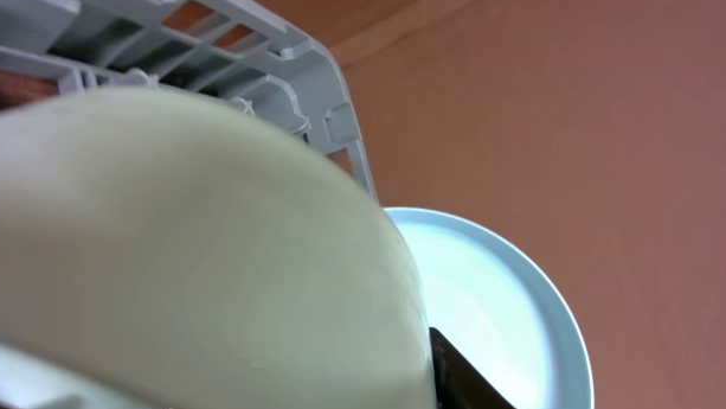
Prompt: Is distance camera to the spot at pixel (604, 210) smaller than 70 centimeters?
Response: yes

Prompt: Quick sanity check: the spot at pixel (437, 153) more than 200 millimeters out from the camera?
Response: yes

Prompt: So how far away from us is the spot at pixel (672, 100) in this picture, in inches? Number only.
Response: 12

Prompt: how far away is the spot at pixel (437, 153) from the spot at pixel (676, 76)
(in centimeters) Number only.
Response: 20

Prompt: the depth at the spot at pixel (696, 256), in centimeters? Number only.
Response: 31

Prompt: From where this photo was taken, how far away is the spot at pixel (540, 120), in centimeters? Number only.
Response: 35

